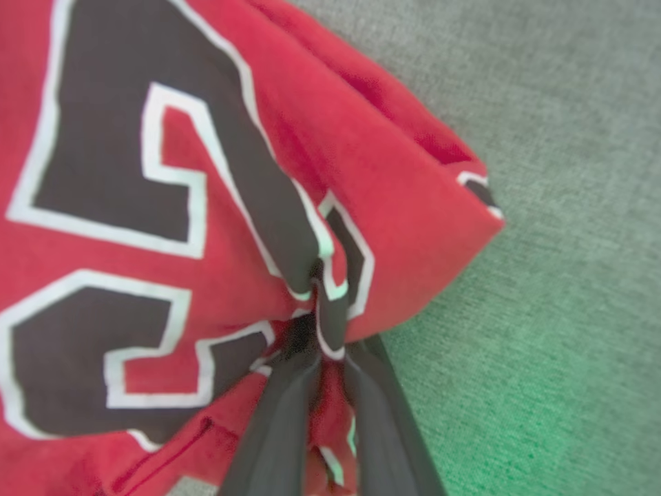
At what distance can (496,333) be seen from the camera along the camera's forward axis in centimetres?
8.5

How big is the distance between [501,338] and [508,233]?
2.6cm

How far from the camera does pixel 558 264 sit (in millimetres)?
82

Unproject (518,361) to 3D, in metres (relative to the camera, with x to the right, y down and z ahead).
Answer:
(0.047, 0.028, 0.085)

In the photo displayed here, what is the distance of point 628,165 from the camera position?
78 mm

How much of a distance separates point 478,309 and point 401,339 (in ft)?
0.067

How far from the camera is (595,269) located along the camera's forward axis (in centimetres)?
8.1

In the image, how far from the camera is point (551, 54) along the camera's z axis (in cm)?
7.7

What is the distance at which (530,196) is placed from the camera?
3.18 inches

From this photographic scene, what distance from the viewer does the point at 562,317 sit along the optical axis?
83 mm

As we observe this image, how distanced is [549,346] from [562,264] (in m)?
0.021

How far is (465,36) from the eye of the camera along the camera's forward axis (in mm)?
79

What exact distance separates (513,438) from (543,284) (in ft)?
0.134

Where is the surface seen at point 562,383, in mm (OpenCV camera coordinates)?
(58, 34, 85)

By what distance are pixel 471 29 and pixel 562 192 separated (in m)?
0.044

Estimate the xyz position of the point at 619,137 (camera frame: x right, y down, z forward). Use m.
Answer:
(0.066, -0.025, 0.077)

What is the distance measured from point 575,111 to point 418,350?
68 mm

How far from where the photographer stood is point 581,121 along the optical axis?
0.078 m
